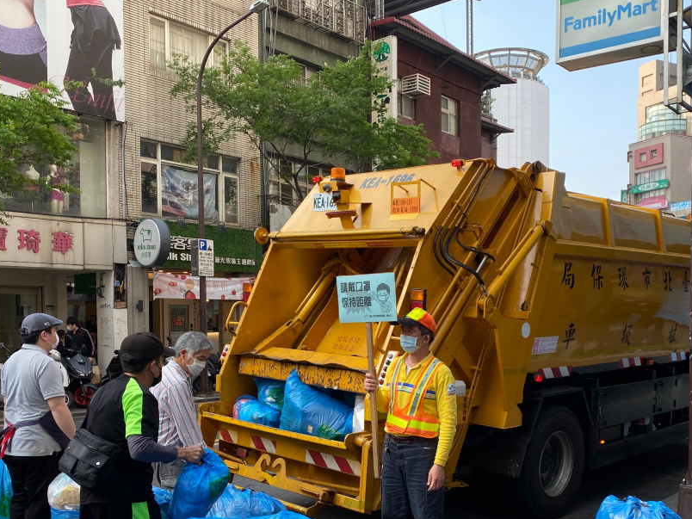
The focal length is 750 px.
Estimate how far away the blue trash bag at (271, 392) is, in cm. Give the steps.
Edge pixels: (272, 378), (272, 408)
Real size: about 25.0 cm
Apparent size = 408 - 378 = 30 px
Distance from the camera = focal length * real size / apparent size = 750 * 25.0 / 30 = 625.0 cm
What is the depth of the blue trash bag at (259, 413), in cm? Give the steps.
Edge pixels: (240, 408), (280, 417)
Real size: about 33.6 cm
Apparent size = sqrt((280 - 240)^2 + (417 - 408)^2) = 41 px
Distance from the camera = focal length * real size / apparent size = 750 * 33.6 / 41 = 614.6 cm
